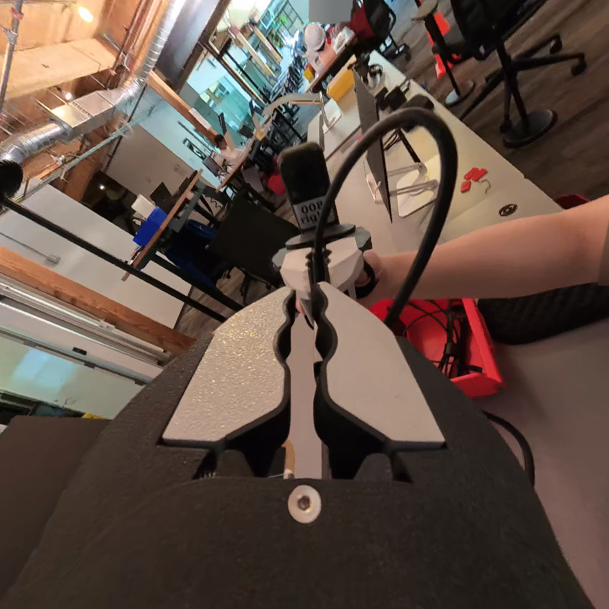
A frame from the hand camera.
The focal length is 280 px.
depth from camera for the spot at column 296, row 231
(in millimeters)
1746 millimeters.
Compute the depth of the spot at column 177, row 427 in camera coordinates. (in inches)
2.6 inches.
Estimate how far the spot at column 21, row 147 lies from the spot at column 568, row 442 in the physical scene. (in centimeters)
495.8 centimeters.
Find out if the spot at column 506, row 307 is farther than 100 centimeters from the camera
No.
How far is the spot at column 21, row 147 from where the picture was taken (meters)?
3.242 meters.
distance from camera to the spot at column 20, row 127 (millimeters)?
3915 millimeters.
